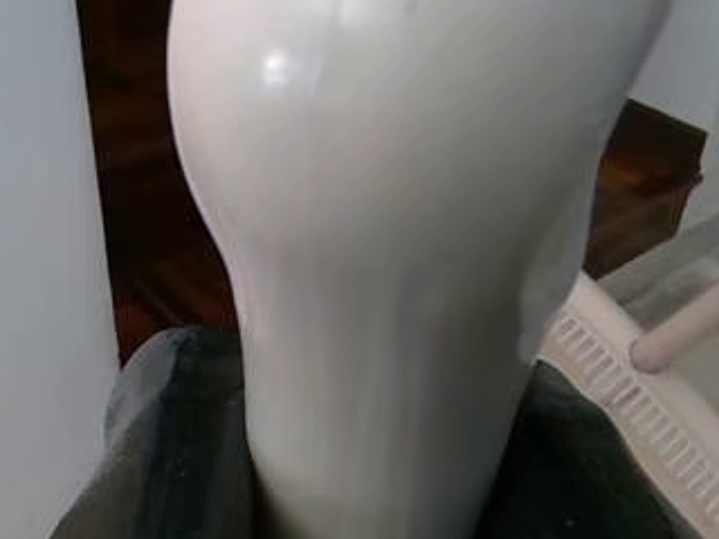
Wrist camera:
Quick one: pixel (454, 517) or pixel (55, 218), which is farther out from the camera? Pixel (55, 218).
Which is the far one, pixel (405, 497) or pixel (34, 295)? The farther one is pixel (34, 295).
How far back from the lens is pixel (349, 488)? Around 6.8 cm.
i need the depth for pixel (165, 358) Somewhere near 8.1 cm.
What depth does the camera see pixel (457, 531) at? Roughly 7.4 cm from the viewpoint.
